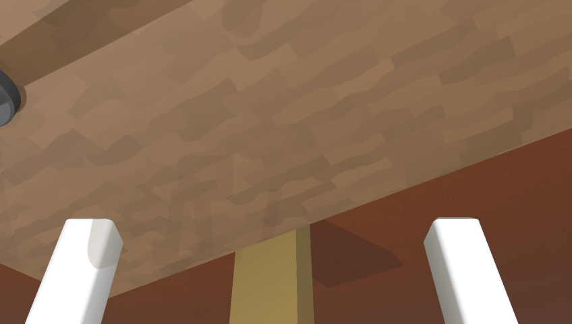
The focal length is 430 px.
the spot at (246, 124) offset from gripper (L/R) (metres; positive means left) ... 0.039
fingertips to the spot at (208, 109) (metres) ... 0.400
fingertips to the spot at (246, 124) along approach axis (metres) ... 0.318
